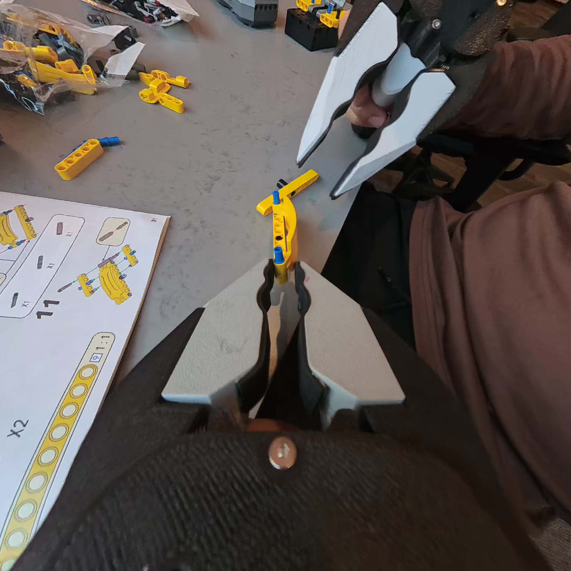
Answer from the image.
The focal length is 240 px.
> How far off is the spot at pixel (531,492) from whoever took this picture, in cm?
21.1 centimetres.
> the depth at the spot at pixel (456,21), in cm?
14.7 centimetres.
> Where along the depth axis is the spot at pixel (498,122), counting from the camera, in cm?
28.9 centimetres.
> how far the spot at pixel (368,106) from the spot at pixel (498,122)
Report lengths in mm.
206 millimetres.
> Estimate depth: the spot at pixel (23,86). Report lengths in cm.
18.4 centimetres.
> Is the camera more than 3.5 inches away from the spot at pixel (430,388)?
No.
